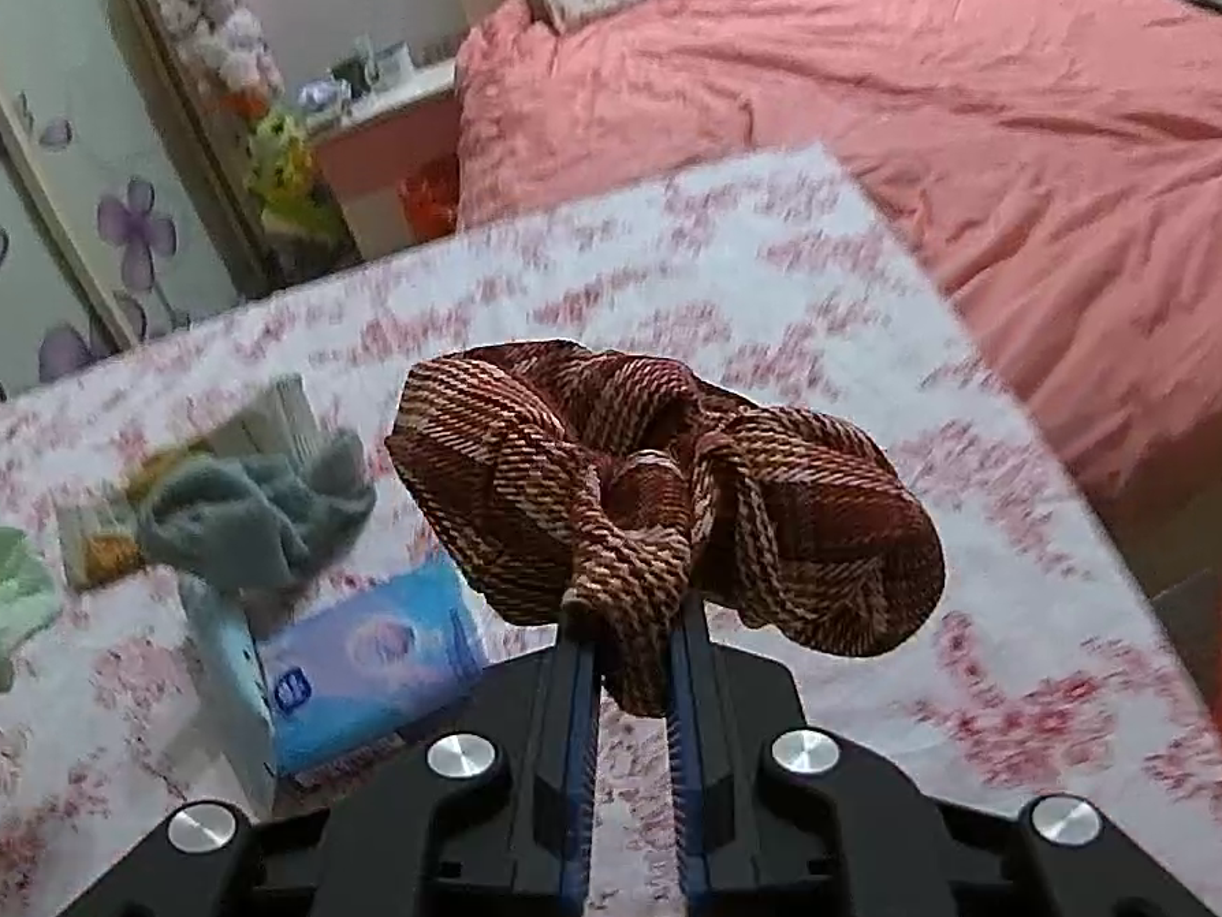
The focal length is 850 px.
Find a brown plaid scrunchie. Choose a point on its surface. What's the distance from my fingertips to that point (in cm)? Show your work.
Where the fingertips would meet: at (642, 615), depth ≈ 12.9 cm
Brown plaid scrunchie: at (602, 484), depth ≈ 12.8 cm
Ahead = object depth − fingertip depth = 12.8 − 12.9 = -0.1 cm
Right of the fingertips ≈ -0.6 cm
Down from the fingertips ≈ -2.1 cm
Total distance = √(ahead² + right² + down²) = √((-0.1)² + (-0.6)² + (-2.1)²) = 2.2 cm
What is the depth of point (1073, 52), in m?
1.141
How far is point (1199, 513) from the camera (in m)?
0.565
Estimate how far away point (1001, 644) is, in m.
0.200
